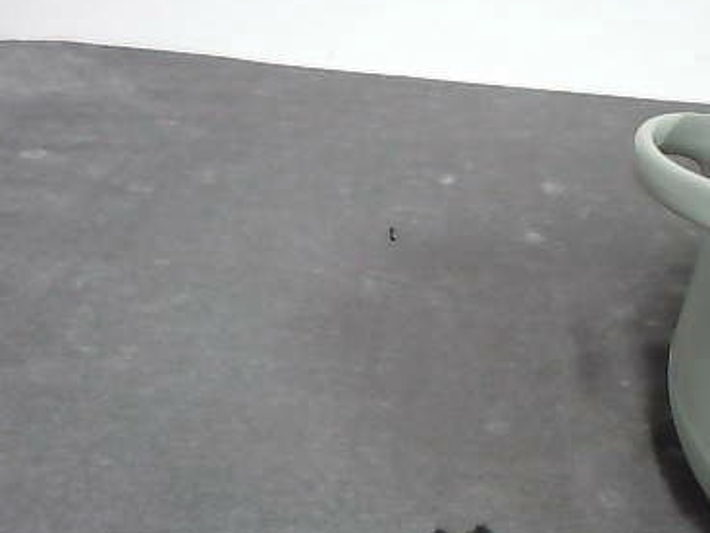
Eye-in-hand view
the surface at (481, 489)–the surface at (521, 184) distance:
11.4 inches
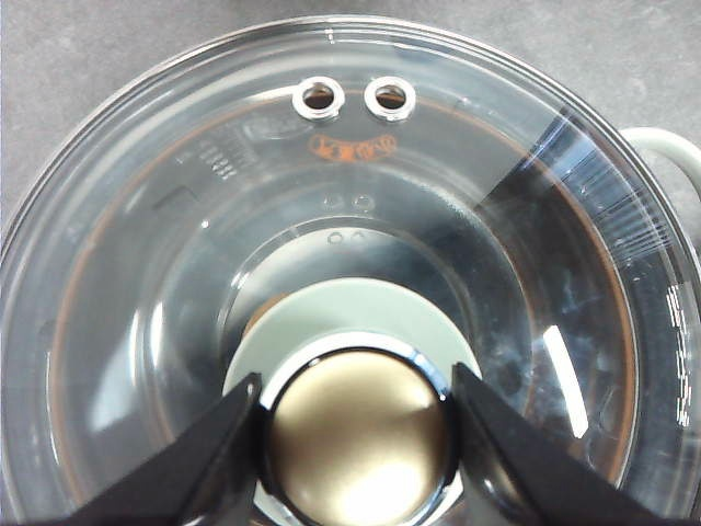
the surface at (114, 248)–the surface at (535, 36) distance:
10.9 inches
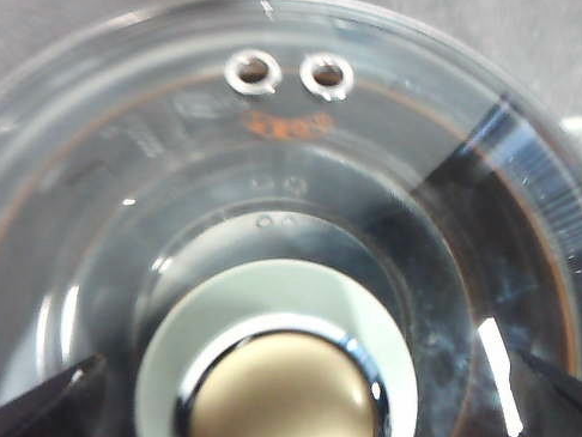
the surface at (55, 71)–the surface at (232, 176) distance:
3.5 inches
